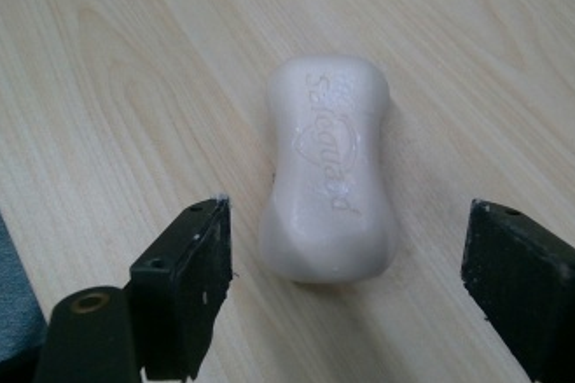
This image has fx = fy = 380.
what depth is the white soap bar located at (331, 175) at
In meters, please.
Approx. 0.133 meters
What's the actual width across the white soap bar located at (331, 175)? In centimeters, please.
Approx. 3.9 centimeters
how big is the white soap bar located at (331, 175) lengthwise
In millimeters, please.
Approx. 87 millimeters
